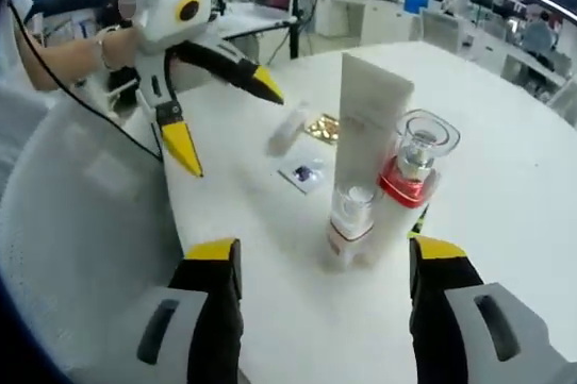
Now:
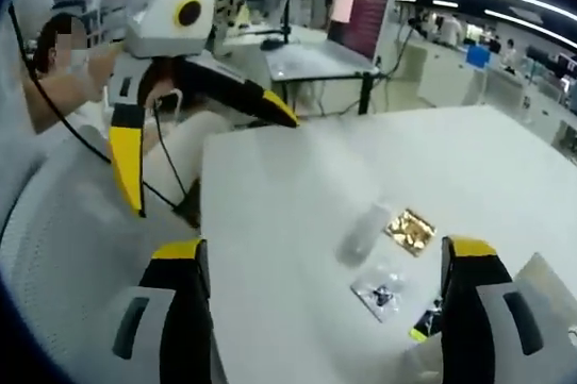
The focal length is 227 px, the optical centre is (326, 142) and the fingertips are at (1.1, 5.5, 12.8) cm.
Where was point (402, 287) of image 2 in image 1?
[321, 166]
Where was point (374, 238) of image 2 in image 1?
[294, 135]
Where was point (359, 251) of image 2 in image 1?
[282, 145]
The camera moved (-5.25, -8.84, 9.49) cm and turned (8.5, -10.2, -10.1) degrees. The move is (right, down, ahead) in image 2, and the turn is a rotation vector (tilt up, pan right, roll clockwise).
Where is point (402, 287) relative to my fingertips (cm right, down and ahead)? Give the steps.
In image 1: (321, 166)
Lens distortion: too large to triangulate
Estimated depth ≈ 21.9 cm
Right of the camera ≈ 9.2 cm
Down from the camera ≈ 17.4 cm
From the fingertips = (right, down, depth) - fingertips = (9.2, 17.4, 21.9) - (1.1, 5.5, 12.8) = (8.1, 11.9, 9.1) cm
Is that point where the fingertips would close? no
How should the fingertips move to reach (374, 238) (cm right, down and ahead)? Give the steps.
In image 1: (294, 135)
Lens distortion: too large to triangulate
Estimated depth ≈ 25.8 cm
Right of the camera ≈ 6.0 cm
Down from the camera ≈ 12.0 cm
From the fingertips = (right, down, depth) - fingertips = (6.0, 12.0, 25.8) - (1.1, 5.5, 12.8) = (4.9, 6.5, 13.0) cm
Is that point where the fingertips would close? no
